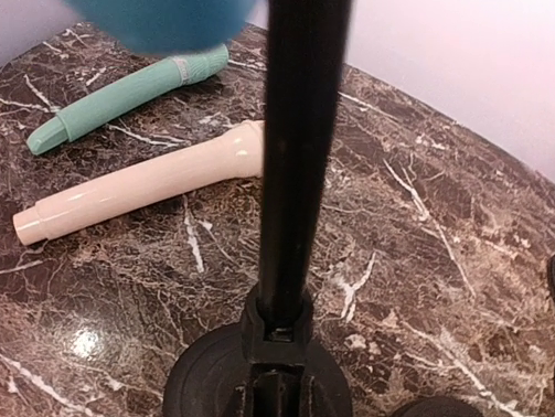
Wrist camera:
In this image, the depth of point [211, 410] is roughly 7.4 inches.
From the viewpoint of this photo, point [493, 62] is 17.1 inches away.
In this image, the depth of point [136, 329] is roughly 9.1 inches.
